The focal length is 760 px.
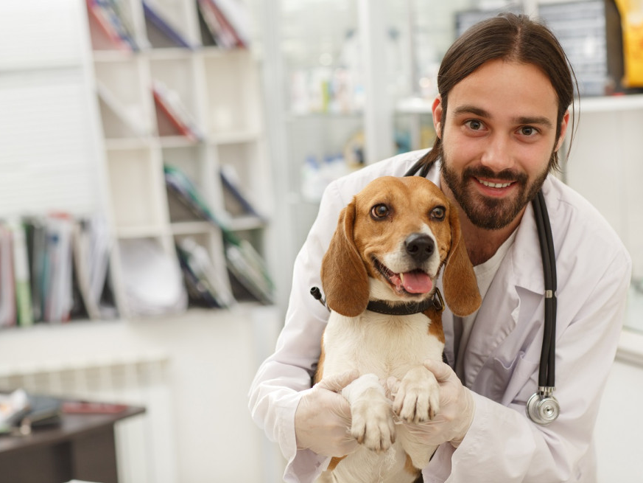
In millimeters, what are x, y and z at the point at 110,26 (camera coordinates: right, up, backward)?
(-945, 958, -3433)

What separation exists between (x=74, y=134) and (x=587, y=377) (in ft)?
10.2

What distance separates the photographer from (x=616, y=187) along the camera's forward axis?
2.66 m

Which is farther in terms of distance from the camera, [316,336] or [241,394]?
[241,394]

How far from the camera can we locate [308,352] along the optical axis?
1578 mm

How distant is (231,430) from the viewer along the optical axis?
3.86 meters

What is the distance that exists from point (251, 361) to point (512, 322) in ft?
8.06

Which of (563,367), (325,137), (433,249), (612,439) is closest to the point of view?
(433,249)

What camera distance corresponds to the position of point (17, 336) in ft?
11.7

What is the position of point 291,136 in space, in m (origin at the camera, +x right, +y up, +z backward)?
(-0.15, 0.52, -3.83)

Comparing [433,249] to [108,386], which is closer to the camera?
[433,249]

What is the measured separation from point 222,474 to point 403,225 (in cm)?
293

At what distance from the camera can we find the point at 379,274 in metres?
1.30

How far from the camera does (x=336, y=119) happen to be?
3.49m

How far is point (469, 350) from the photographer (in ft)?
5.09

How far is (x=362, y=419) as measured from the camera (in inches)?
46.5

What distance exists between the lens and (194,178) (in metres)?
3.91

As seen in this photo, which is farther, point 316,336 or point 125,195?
point 125,195

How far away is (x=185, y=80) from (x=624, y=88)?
6.90ft

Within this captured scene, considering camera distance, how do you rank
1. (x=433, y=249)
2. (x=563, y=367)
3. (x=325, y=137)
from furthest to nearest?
(x=325, y=137)
(x=563, y=367)
(x=433, y=249)

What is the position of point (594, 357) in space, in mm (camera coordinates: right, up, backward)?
(539, -228, -1501)

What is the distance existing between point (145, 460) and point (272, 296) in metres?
0.99

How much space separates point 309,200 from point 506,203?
2.21 metres
